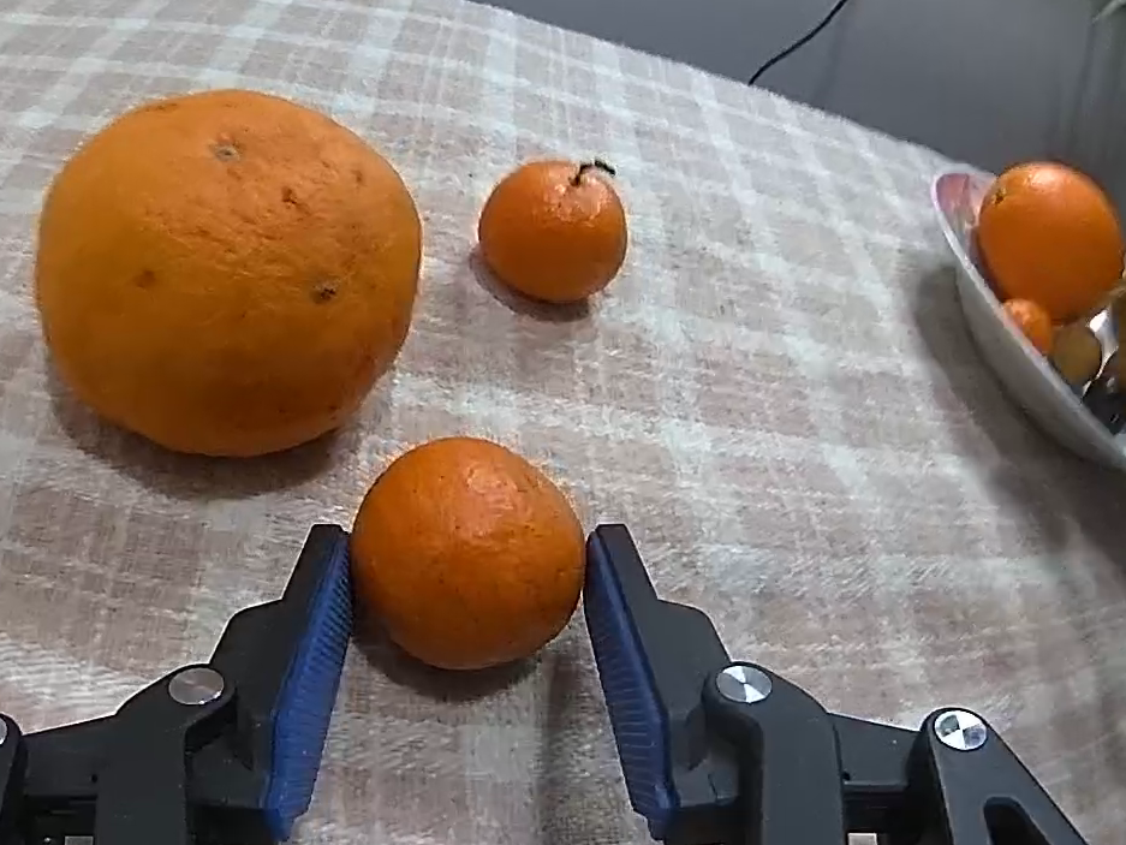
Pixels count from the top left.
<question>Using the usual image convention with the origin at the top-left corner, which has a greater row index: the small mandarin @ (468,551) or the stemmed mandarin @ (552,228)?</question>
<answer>the small mandarin</answer>
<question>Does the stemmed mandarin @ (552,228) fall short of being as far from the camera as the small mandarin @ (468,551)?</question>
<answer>no</answer>
